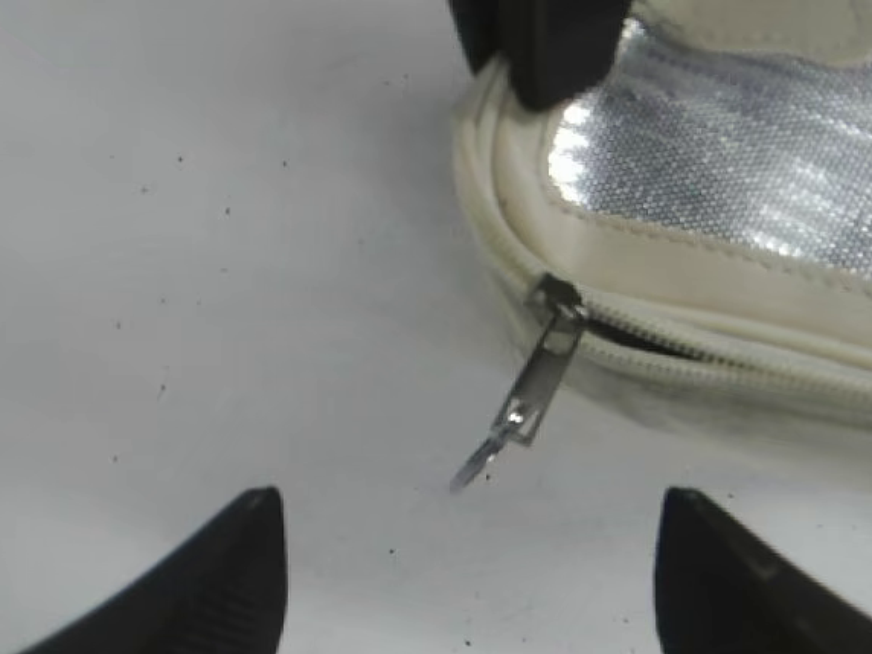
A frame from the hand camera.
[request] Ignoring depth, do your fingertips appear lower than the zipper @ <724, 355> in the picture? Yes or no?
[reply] Yes.
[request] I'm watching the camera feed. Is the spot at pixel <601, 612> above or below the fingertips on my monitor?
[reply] Below.
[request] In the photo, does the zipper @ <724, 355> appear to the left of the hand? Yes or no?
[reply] No.
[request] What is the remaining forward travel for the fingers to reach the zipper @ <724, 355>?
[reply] 19 mm.
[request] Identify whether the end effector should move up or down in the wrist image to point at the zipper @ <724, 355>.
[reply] Up.
